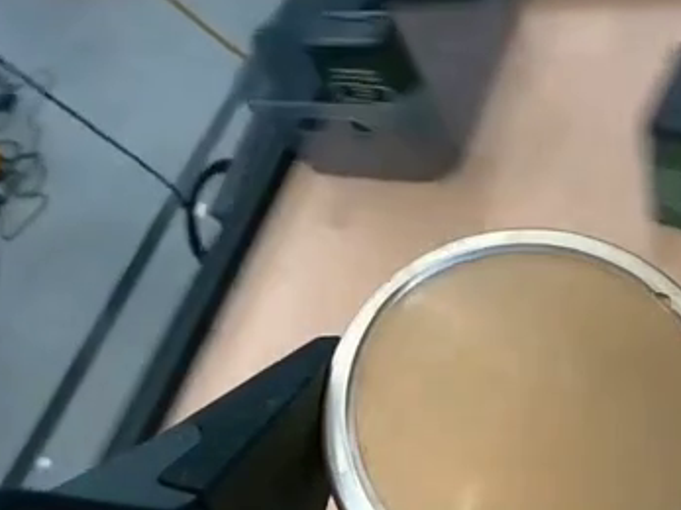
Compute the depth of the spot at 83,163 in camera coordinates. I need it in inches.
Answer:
Seen from the camera, the spot at 83,163 lies at a depth of 87.9 inches.
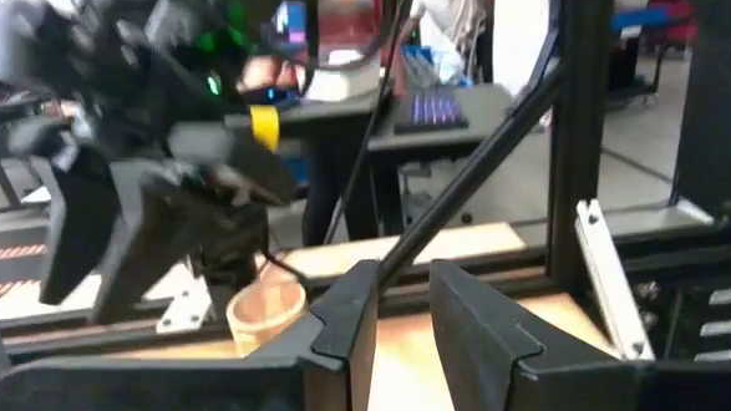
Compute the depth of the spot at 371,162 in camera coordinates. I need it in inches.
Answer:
Seen from the camera, the spot at 371,162 lies at a depth of 35.3 inches.
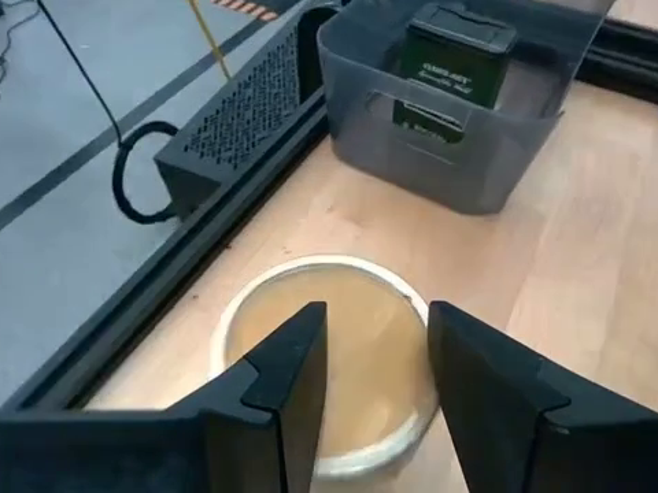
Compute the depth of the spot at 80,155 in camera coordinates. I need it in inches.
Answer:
Seen from the camera, the spot at 80,155 lies at a depth of 59.6 inches.
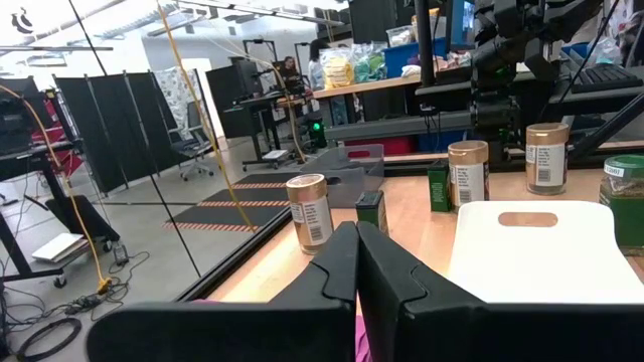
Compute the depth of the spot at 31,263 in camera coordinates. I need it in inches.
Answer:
Seen from the camera, the spot at 31,263 lies at a depth of 99.1 inches.
